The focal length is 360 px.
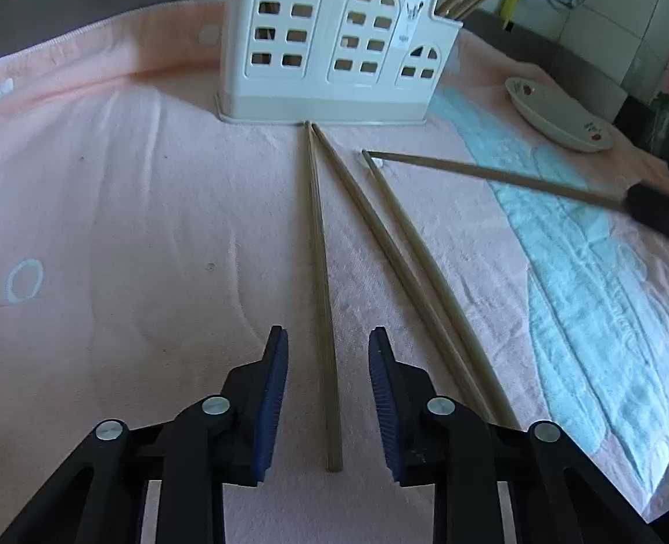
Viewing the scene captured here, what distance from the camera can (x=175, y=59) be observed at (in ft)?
0.899

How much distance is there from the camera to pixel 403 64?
0.249 m

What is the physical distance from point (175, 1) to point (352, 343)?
33.7 cm

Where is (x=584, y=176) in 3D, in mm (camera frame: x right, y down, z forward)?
(306, -110, 347)

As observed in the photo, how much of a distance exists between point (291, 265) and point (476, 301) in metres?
0.102

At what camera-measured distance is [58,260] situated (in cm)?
14.2

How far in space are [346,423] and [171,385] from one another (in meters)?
0.070

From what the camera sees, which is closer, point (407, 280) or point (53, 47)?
point (407, 280)

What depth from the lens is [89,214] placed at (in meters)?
0.163

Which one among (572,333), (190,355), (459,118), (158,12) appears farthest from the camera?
(459,118)

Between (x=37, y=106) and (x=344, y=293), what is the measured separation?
30.6 centimetres

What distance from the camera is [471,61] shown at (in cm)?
42.2

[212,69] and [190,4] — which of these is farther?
[212,69]

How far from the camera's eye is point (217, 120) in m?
0.243

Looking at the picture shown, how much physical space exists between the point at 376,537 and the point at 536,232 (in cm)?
23.6

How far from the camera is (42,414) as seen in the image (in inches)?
3.89

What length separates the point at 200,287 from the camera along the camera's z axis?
0.156 meters

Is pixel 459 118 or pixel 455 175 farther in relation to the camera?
pixel 459 118

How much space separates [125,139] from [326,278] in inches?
6.86

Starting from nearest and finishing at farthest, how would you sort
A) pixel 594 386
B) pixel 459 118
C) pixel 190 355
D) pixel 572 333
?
pixel 190 355 < pixel 594 386 < pixel 572 333 < pixel 459 118

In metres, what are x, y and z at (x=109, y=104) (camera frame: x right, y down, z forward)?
(-0.187, -0.135, 0.229)

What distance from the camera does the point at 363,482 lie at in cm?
11.9

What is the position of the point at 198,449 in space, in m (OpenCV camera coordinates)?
(-0.027, 0.037, 0.063)
